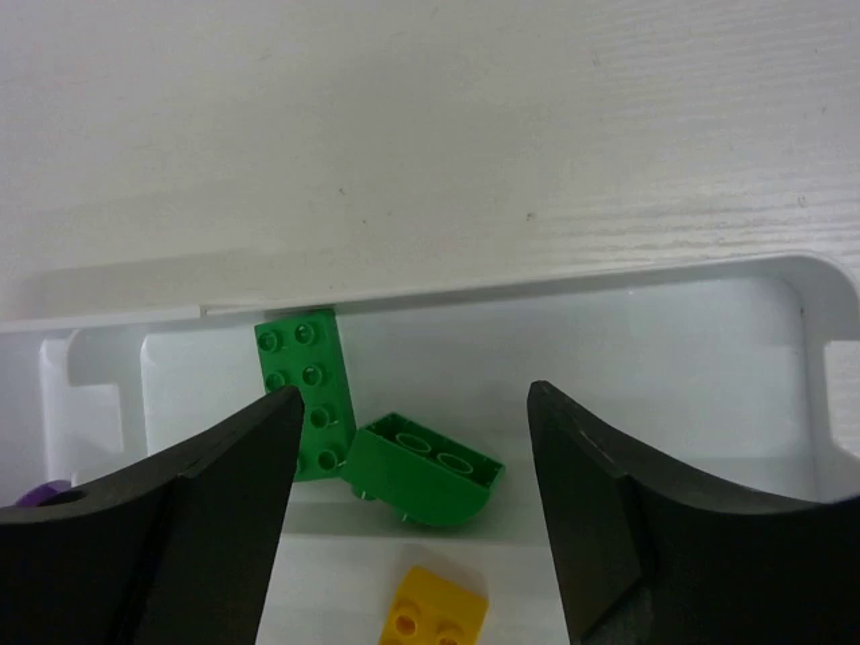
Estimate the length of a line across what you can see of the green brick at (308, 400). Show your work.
Physical size: about 6.0 cm
Endpoints: (293, 316), (323, 477)
Size in pixels = sqrt((323 - 293)^2 + (477 - 316)^2) = 164 px
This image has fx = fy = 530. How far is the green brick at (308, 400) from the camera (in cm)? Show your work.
Depth = focal length * physical size / size in pixels = 530 * 6.0 / 164 = 19.4 cm
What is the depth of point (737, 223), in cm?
17.1
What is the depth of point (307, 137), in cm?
21.4
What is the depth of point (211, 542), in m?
0.090
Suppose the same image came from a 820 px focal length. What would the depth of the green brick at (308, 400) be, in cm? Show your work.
Depth = focal length * physical size / size in pixels = 820 * 6.0 / 164 = 30.0 cm
